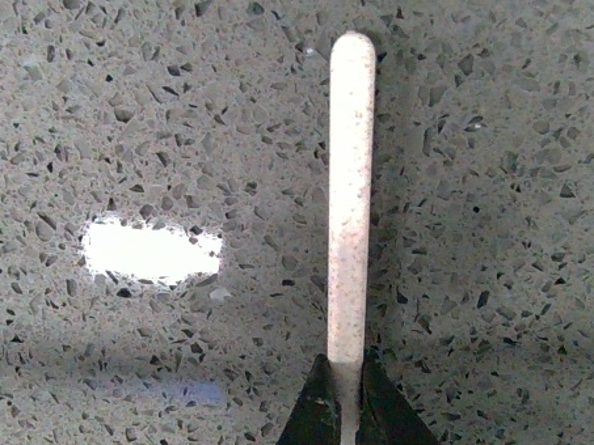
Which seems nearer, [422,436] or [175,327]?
[422,436]

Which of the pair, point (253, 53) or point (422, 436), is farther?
point (253, 53)

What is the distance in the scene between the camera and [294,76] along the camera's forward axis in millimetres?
94

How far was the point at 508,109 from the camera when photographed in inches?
3.73

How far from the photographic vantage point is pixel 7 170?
0.324ft

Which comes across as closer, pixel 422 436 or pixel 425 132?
pixel 422 436

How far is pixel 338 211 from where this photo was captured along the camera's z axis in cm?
9.0

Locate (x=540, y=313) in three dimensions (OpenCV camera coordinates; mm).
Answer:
(48, 18, 102)

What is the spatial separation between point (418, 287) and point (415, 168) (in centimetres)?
2.3

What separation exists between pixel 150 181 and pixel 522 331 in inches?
3.08

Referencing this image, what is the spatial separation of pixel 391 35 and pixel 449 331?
57 millimetres

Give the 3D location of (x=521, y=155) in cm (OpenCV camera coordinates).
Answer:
(4.1, -1.2, 9.6)

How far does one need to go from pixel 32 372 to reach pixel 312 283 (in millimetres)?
62

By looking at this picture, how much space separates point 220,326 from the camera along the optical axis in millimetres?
104

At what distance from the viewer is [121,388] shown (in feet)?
0.350

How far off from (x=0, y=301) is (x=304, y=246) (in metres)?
0.063

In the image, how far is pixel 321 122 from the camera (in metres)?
0.096

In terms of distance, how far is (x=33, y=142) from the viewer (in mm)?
98

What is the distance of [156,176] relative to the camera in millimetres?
98

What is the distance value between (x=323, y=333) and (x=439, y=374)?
0.083 ft

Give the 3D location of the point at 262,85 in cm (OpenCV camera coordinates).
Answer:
(-0.6, -2.4, 9.5)
